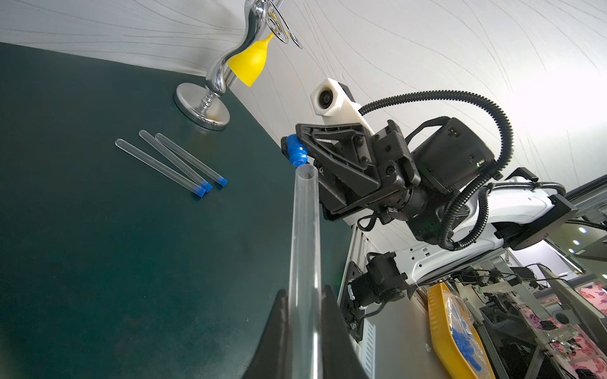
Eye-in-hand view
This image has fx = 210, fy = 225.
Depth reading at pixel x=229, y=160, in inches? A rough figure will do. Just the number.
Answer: 21
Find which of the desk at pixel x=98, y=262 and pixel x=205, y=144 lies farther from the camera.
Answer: pixel x=205, y=144
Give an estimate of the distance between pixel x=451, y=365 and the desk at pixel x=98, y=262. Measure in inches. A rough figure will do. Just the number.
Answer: 35
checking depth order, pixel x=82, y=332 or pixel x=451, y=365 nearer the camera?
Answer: pixel x=82, y=332
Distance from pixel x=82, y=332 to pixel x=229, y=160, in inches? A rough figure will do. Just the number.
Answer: 15
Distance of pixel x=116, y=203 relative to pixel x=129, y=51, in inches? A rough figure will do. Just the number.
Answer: 15
